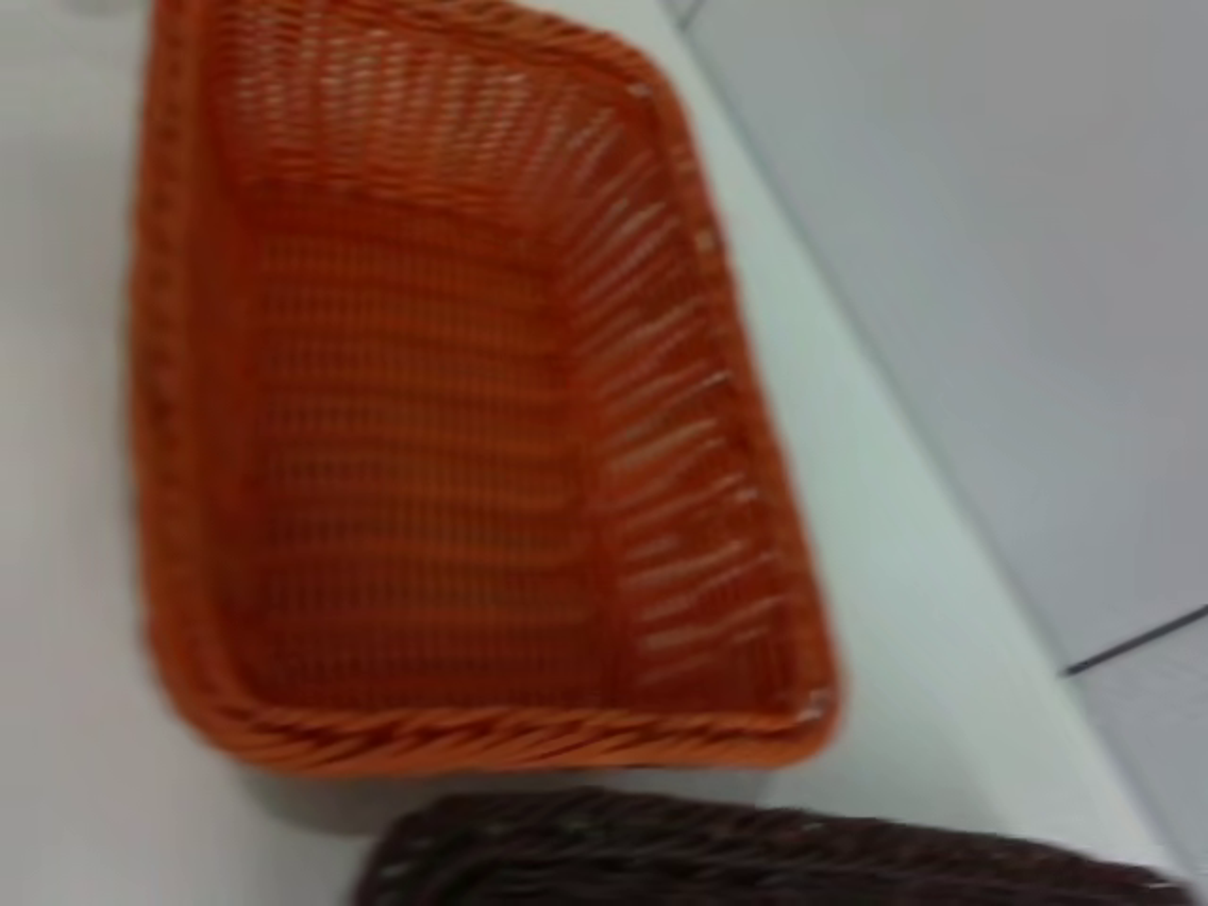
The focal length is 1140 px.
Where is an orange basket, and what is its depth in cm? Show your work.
Pixel: (467, 514)
Endpoints: (133, 391), (753, 376)
Size in pixels = √((753 - 133)² + (391 - 376)²) = 620 px
Actual size ≈ 20.5 cm
Distance = focal length × actual size / size in pixels = 1140 × 20.5 / 620 = 37.7 cm
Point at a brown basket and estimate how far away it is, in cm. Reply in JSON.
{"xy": [586, 844], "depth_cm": 29.9}
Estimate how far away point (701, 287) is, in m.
0.430
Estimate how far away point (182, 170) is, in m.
0.338
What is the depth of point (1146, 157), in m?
0.459
